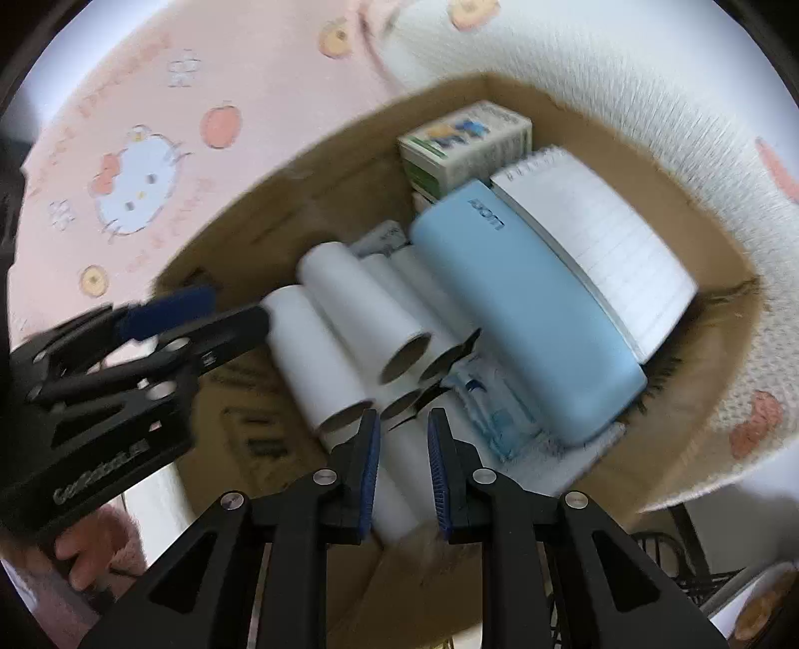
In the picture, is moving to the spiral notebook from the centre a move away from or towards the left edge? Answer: away from
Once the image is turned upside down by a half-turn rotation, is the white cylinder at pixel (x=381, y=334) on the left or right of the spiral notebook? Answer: right
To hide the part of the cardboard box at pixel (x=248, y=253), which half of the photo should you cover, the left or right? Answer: left
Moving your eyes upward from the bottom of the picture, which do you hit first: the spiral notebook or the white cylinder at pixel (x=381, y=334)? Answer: the white cylinder
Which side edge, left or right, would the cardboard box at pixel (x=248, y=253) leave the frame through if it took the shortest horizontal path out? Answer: left
